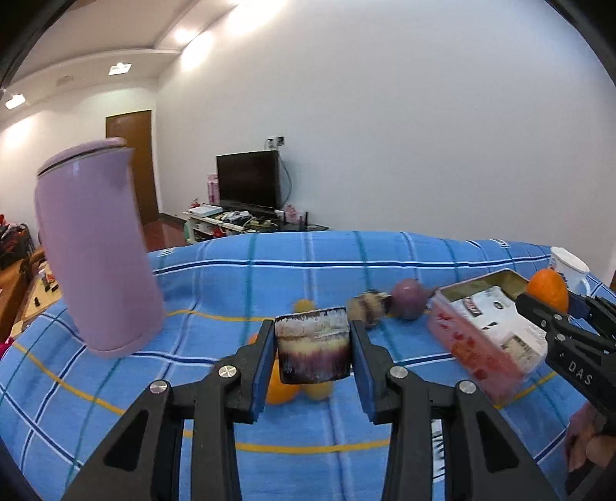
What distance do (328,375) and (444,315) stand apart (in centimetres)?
18.5

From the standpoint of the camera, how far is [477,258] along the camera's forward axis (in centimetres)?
33.0

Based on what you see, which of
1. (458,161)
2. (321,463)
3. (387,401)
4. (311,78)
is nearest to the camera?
(387,401)

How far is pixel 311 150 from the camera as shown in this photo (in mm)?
1491

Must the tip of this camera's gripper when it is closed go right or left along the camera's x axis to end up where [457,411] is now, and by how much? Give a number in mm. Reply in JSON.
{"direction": "right", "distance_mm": 47}

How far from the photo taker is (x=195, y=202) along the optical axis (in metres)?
2.270

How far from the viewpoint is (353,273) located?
0.314 meters

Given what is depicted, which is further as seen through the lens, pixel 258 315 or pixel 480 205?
pixel 480 205

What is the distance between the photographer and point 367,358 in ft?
0.273

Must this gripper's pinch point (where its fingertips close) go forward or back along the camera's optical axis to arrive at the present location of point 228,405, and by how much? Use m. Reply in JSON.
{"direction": "back", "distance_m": 0.067}

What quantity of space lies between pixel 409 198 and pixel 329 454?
132.8 centimetres

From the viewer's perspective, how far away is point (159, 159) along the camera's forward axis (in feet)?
10.307

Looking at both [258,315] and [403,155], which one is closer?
[258,315]

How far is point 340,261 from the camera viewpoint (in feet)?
1.057

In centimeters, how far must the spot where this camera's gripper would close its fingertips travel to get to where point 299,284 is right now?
17.2

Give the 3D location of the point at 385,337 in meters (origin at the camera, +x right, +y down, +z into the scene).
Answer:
(0.082, 0.078, 0.242)

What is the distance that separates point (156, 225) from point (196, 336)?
4.092m

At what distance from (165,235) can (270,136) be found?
7.408ft

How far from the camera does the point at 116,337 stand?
185 mm

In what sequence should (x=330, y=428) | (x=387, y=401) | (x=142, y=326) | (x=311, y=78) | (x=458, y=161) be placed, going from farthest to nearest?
1. (x=311, y=78)
2. (x=458, y=161)
3. (x=142, y=326)
4. (x=330, y=428)
5. (x=387, y=401)

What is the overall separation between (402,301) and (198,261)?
0.273 m

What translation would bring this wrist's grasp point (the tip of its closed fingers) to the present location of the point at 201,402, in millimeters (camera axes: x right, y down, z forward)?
(-33, 7, -72)

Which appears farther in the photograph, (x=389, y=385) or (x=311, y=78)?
(x=311, y=78)

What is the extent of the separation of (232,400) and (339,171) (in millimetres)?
1527

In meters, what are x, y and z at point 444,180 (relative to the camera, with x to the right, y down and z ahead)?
(0.714, -0.453, 1.063)

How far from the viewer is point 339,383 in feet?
0.630

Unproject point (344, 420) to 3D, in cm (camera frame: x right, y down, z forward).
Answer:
(2.7, 12.1, 15.6)
